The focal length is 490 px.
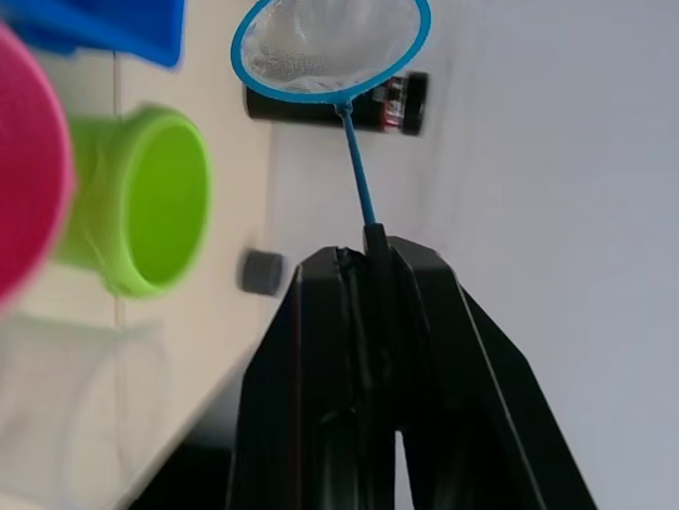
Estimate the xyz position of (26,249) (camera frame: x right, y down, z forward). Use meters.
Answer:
(-0.130, -0.002, 0.198)

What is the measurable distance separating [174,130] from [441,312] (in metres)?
0.255

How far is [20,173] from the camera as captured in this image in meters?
0.197

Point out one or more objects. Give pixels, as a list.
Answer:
- clear cup [26,425]

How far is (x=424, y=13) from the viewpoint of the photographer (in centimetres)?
18.0

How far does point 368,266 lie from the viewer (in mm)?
81

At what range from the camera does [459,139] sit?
0.622 meters

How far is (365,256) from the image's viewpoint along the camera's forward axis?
0.084 m

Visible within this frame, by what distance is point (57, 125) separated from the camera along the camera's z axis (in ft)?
0.620

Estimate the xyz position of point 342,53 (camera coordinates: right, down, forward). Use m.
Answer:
(0.001, -0.075, 0.180)

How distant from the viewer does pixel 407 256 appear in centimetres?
7.8

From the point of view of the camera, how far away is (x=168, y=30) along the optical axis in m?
0.290

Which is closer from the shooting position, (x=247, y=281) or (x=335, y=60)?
(x=335, y=60)

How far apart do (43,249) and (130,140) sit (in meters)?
0.082

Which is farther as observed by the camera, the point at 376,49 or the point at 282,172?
the point at 282,172

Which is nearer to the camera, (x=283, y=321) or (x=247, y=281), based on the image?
(x=283, y=321)

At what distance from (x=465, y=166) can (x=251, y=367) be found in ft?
1.972

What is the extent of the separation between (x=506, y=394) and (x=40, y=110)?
7.85 inches
